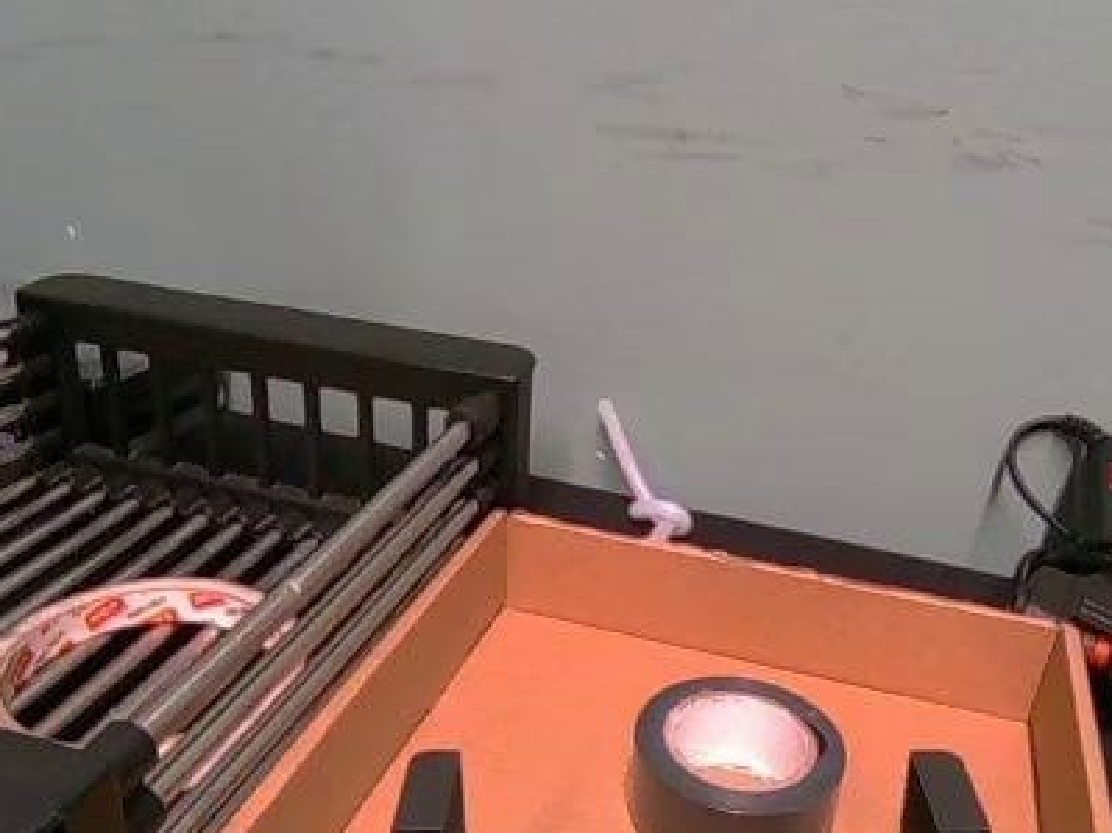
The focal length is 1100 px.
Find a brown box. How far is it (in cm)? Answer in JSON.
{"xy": [558, 748], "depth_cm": 33.8}
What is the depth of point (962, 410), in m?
0.447
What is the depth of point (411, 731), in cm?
33.8
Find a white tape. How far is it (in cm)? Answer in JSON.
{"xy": [85, 611], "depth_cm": 34.5}
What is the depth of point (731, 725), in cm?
32.1
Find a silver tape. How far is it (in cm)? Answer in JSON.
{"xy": [723, 831], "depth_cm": 28.2}
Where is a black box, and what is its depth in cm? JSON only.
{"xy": [277, 324], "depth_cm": 41.3}
